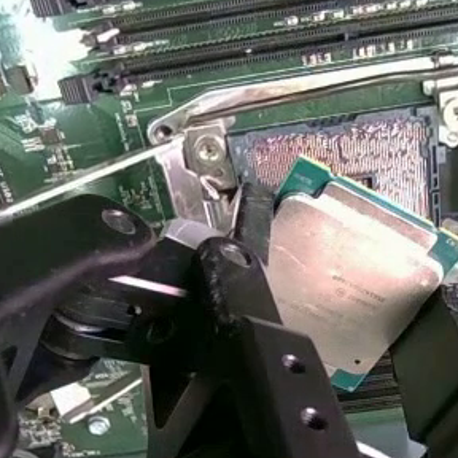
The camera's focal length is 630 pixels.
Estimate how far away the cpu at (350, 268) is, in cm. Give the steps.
Actual size ≈ 4.3 cm
Edge pixels: (275, 201), (409, 321)
Size in pixels = √((409 - 275)² + (321 - 201)²) = 180 px
Depth = focal length × actual size / size in pixels = 630 × 4.3 / 180 = 15.1 cm
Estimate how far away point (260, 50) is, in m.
0.17
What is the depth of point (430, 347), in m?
0.14
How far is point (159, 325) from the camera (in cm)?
11.5
